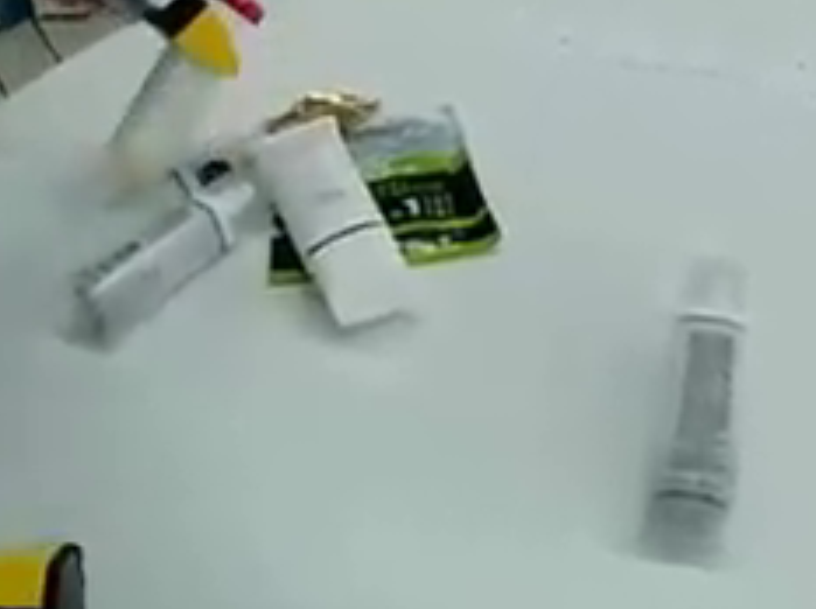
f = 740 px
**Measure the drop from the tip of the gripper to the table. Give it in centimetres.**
10.4 cm

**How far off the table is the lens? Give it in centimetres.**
22.2 cm

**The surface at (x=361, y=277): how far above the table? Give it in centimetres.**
2.1 cm

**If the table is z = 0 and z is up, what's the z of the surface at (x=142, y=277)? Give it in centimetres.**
1.9 cm

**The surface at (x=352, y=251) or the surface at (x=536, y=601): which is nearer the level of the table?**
the surface at (x=536, y=601)

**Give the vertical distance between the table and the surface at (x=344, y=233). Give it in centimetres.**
3.1 cm

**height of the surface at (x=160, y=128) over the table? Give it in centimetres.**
4.2 cm

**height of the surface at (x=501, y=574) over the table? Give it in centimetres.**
0.0 cm

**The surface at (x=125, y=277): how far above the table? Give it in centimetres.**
2.4 cm

